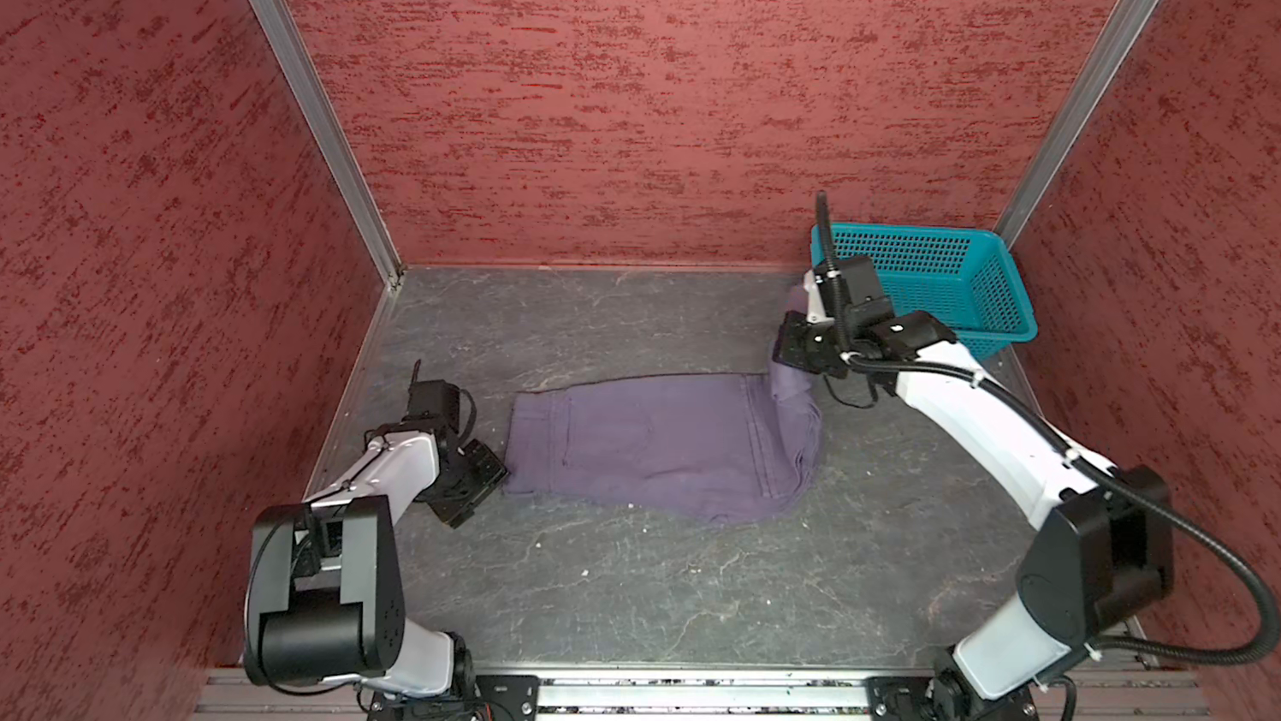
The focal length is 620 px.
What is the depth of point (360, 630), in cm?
44.1
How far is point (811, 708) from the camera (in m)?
0.771
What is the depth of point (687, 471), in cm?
93.8
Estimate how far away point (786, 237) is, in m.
1.208
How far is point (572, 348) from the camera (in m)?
1.119
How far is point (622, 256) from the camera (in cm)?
125.6
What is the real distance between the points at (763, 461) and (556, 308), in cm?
48.8
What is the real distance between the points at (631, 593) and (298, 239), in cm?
73.3
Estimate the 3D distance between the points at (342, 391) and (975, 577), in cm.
106.3
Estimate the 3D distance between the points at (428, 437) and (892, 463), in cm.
69.0
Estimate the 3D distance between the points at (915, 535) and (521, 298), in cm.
78.9
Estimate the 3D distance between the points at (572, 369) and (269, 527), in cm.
64.8
